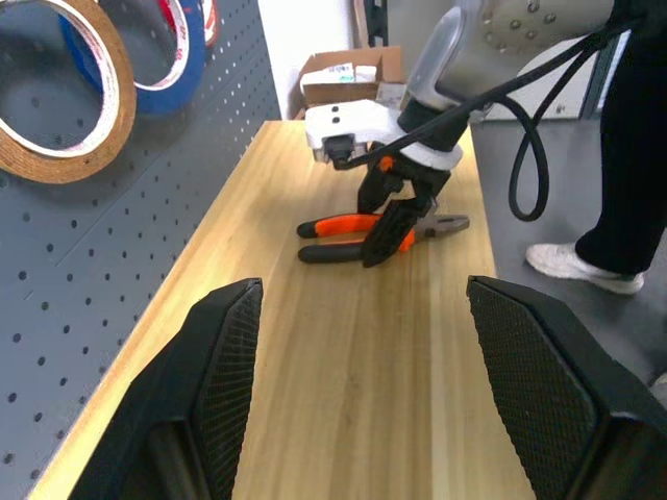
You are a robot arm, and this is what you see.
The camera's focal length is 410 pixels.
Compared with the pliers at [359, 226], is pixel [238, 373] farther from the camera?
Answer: No
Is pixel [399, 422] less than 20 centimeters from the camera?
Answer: No
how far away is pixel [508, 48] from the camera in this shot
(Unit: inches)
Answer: About 9.2 inches
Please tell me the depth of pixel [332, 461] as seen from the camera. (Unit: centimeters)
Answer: About 23.8 centimeters
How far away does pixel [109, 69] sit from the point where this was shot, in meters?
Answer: About 0.243 meters
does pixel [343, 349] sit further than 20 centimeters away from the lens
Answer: Yes
